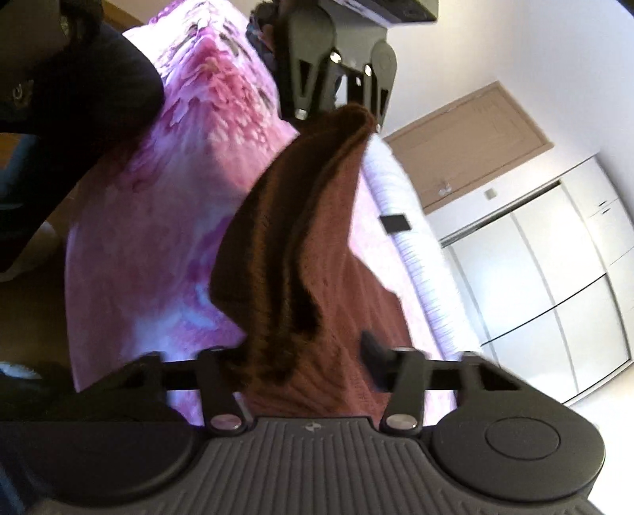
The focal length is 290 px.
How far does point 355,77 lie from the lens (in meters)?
0.182

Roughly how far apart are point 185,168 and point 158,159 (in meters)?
0.056

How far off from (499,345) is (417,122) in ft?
6.895

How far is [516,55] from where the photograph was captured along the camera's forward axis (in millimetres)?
1736

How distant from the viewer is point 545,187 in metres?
1.843

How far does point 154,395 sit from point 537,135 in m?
2.977

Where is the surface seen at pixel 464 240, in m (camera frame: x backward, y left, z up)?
(-2.168, -1.201, 0.248)

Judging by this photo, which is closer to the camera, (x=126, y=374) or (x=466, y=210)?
(x=126, y=374)

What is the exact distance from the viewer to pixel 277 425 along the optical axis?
57 mm

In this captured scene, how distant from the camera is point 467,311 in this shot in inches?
83.00

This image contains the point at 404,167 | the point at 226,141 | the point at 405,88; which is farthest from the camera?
the point at 404,167

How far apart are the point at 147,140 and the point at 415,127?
8.775 feet

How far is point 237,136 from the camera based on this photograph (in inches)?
11.32

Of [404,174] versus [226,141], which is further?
[404,174]

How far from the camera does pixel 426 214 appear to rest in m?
2.330

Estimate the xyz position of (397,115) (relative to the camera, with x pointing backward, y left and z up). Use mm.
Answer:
(-2330, -732, 1412)

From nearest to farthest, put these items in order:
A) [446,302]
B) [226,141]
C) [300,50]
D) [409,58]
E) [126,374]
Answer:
[126,374], [300,50], [226,141], [446,302], [409,58]

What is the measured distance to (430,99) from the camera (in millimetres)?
2211

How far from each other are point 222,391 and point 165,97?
405 mm

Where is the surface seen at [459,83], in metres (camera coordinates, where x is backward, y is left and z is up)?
(-2.055, -1.307, 1.720)

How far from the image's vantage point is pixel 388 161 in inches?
45.86

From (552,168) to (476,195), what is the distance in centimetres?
81.8
